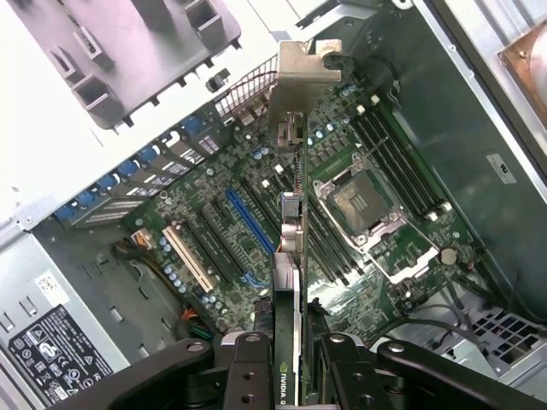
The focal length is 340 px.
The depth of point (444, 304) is 16 inches.
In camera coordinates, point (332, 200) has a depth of 15 inches.
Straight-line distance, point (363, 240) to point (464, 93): 7 inches.
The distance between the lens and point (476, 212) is 14 inches.
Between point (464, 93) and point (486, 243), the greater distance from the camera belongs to point (486, 243).
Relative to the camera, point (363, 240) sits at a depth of 15 inches.
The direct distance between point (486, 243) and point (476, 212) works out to 2 inches.
